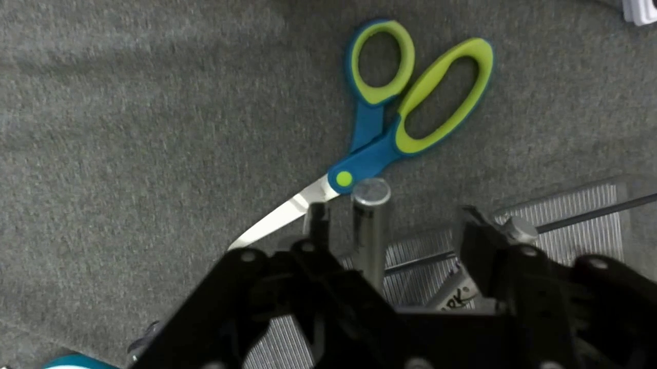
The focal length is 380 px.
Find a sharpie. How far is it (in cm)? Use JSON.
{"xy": [371, 226], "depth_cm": 14.9}
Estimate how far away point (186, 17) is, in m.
0.224
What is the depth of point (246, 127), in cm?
24.1
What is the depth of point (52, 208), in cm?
24.9
